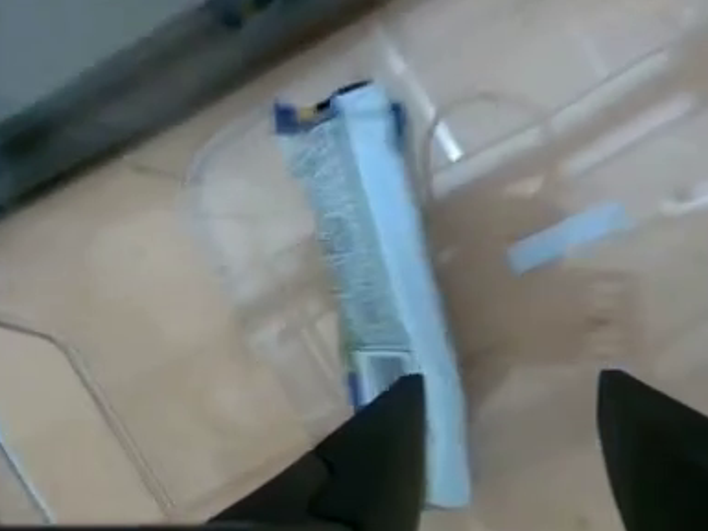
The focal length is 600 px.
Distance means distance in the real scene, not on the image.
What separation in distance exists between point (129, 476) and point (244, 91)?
0.142m

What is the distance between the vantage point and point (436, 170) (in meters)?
0.195

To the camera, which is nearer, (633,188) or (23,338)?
(633,188)

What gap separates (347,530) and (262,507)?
0.010 m

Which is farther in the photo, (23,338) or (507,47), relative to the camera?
(23,338)

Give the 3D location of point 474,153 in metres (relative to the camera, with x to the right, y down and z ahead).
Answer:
(0.040, -0.036, 0.192)

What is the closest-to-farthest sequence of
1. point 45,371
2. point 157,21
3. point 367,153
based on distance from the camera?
point 367,153
point 157,21
point 45,371

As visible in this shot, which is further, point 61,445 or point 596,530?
point 61,445

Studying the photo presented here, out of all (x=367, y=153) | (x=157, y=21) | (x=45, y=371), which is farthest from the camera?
(x=45, y=371)

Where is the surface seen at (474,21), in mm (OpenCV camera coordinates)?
(39, -78, 189)

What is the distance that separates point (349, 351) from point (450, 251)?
0.154 feet

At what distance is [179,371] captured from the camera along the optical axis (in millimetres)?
220

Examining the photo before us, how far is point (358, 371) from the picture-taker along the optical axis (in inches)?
7.61

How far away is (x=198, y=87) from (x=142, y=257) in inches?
2.39

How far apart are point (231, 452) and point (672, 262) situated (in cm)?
16.5

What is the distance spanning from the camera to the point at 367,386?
191 mm

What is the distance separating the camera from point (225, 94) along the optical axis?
206mm

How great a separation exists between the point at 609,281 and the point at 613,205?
0.025 m

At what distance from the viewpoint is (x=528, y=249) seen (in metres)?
0.191

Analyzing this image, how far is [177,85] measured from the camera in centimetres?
20.2

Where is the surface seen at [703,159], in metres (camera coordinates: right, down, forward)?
(0.112, -0.034, 0.177)

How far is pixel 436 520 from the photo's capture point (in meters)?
0.204

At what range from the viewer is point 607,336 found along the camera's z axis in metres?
0.187
